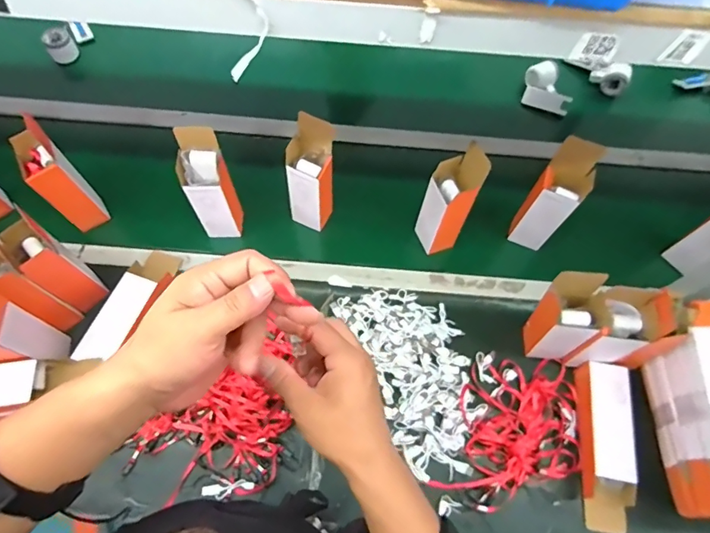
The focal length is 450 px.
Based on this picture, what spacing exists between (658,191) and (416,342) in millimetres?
728

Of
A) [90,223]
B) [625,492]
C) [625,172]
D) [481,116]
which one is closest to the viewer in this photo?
[625,492]

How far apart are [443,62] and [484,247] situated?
0.503m

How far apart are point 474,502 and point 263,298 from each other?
59.1 centimetres

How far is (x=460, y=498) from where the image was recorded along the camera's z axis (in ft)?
2.363

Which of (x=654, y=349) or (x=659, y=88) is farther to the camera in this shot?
(x=659, y=88)

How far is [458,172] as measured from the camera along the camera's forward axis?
75.6 cm

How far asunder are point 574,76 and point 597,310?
30.00 inches

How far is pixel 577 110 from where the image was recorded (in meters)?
1.173

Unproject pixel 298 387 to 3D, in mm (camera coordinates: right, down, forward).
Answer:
(-47, 101, 376)

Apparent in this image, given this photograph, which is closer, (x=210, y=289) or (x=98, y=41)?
(x=210, y=289)

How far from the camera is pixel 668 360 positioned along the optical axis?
70.5 cm

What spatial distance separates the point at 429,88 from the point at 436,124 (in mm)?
100

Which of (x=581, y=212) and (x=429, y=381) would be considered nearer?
(x=429, y=381)

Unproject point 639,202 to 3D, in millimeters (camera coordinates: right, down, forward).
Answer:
(690, -155, 1094)

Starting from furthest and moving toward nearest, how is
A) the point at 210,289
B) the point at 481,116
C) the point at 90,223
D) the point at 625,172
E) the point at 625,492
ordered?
the point at 481,116 > the point at 625,172 > the point at 90,223 > the point at 625,492 > the point at 210,289

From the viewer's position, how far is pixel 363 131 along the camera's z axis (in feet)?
3.192

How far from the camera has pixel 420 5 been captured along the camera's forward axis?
38.9cm

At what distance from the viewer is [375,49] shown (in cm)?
117.2

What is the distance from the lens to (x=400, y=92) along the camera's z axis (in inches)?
49.10

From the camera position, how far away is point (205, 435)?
726 millimetres

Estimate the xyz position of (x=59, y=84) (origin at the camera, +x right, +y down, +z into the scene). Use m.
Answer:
(-0.750, -0.463, 1.147)

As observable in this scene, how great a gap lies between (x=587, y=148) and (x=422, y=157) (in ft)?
1.141
